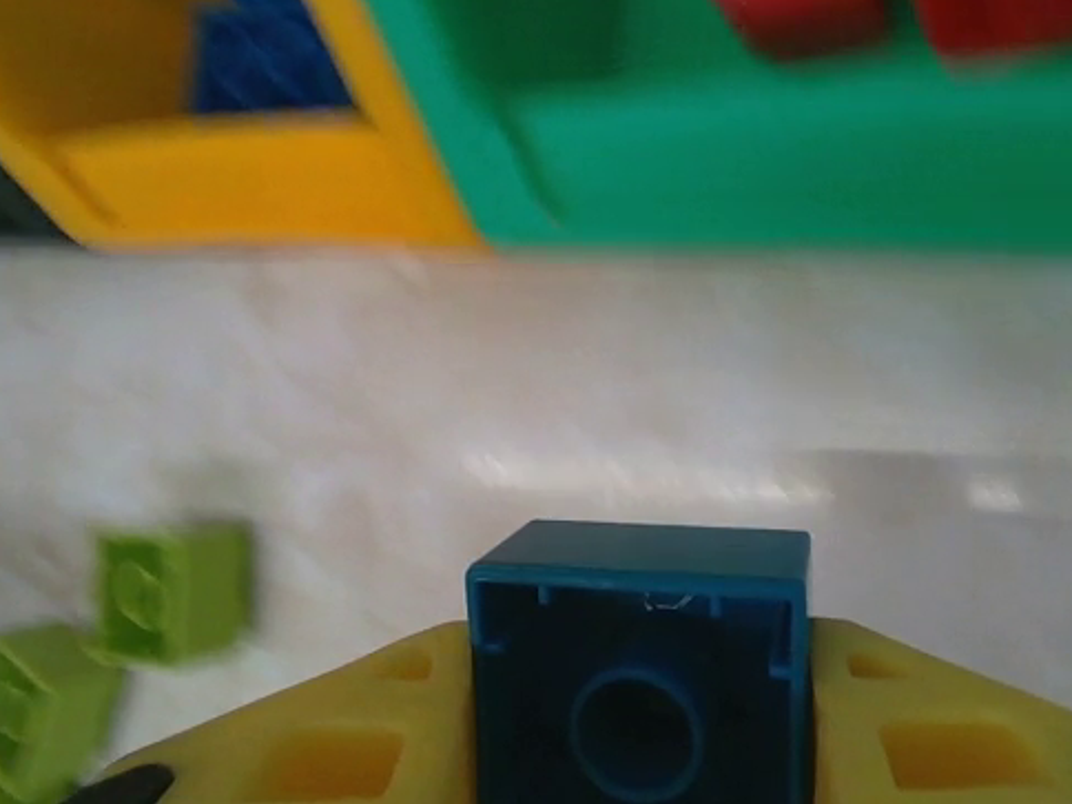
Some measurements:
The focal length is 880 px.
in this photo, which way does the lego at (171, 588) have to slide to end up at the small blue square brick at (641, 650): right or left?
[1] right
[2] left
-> 1
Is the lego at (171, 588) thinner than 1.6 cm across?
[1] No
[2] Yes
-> 1
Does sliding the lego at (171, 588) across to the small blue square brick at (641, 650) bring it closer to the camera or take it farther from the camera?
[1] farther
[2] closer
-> 2
